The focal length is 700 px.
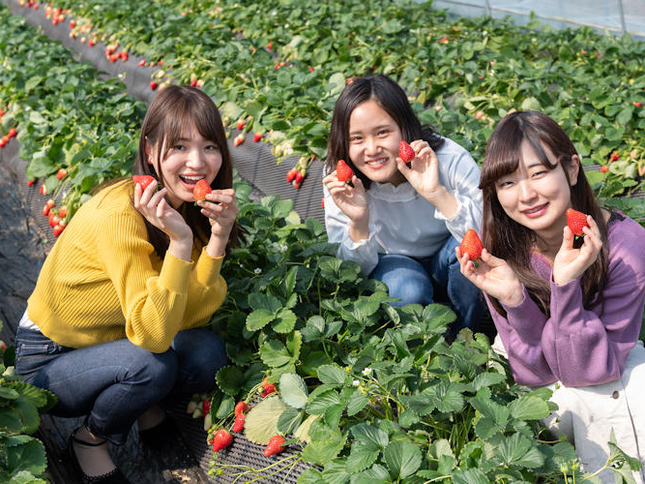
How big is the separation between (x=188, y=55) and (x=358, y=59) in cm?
125

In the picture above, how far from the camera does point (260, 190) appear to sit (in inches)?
140

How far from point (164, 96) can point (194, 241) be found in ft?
1.45

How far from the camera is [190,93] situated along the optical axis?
199 cm

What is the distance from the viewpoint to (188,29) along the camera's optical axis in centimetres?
533

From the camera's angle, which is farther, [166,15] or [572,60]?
[166,15]

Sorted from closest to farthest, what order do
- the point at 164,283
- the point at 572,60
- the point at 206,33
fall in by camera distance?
the point at 164,283, the point at 572,60, the point at 206,33

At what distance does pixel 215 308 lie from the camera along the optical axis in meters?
2.05

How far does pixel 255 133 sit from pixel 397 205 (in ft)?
5.19

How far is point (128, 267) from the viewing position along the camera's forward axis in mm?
1836

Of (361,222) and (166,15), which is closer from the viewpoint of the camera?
(361,222)

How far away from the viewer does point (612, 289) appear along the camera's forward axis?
1.68 m

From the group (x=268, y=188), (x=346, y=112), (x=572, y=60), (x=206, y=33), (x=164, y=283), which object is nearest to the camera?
(x=164, y=283)

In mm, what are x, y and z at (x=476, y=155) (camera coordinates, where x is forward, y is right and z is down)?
(2961, 646, -364)

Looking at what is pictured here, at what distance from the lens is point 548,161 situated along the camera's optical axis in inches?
66.6

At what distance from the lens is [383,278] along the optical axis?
90.6 inches

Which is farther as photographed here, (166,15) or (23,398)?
(166,15)

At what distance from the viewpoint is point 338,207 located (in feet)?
7.52

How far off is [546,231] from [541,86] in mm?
2032

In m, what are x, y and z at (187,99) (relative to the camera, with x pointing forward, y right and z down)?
(1.97, -0.38, -0.40)

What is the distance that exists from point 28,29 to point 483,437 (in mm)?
6319

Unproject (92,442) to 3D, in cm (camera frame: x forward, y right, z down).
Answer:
(203, -66, 58)

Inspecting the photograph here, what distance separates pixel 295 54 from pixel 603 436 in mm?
3481
